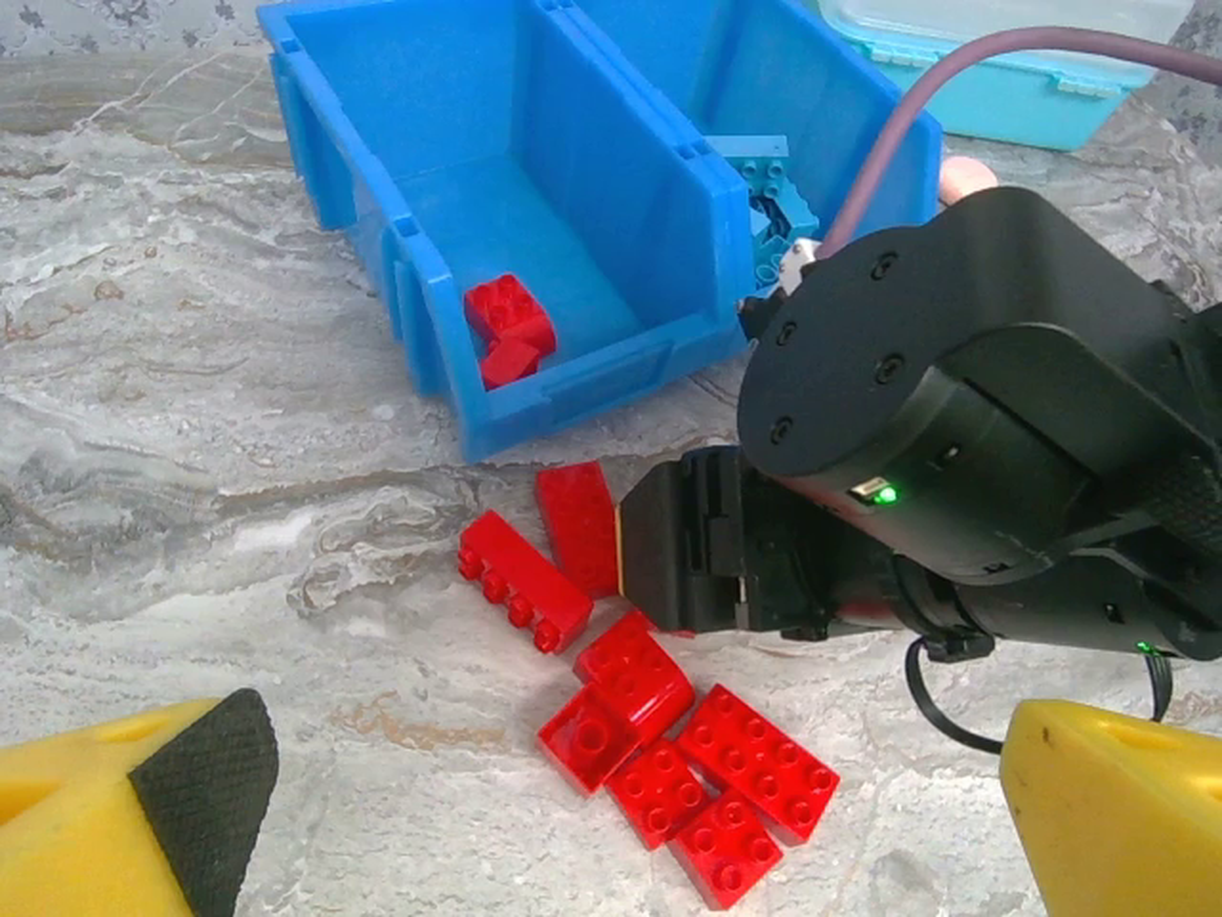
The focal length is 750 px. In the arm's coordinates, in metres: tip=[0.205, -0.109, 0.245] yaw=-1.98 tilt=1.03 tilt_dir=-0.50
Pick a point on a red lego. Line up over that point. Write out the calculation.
Red lego: pixel (728, 740)
Spot straight below the gripper: (535, 880)
Offset right in the picture ≈ 0.076 m
Offset up in the picture ≈ 0.051 m
Picture right, in the arm's axes = (cos(yaw), sin(yaw)) = (cos(-1.98), sin(-1.98)) = (-0.398, -0.917)
Picture up, in the arm's axes = (-sin(yaw), cos(yaw)) = (0.917, -0.398)
Move = offset right * picture right + offset up * picture up = 0.076 * (-0.398, -0.917) + 0.051 * (0.917, -0.398) = (0.017, -0.090) m
New position = tip + move = (0.205, -0.109) + (0.017, -0.090) = (0.222, -0.199) m
Length of the move = sqrt(0.017^2 + (-0.090)^2) = 0.092 m
Lined up already (within 0.02 m)? 0.092 >= 0.02, so no
